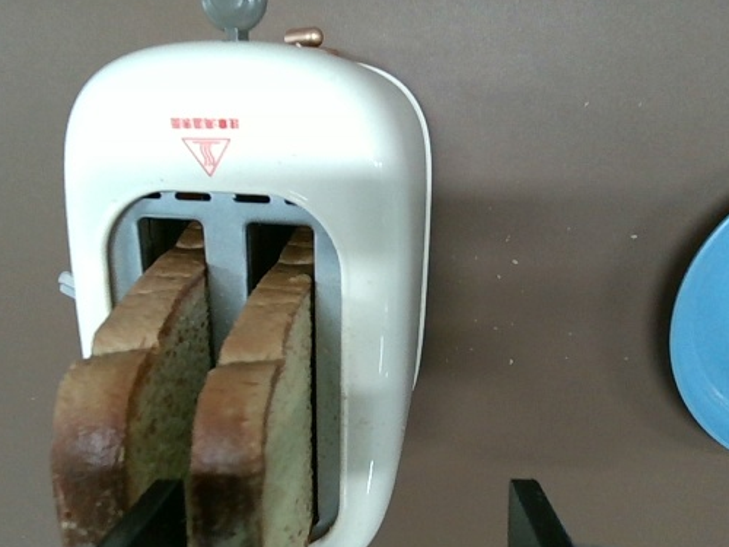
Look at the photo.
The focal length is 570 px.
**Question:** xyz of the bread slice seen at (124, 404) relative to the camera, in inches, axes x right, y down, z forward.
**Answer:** -2.8, 1.4, 6.1

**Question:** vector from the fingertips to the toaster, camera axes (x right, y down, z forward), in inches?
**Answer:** -1.3, -4.3, 1.1

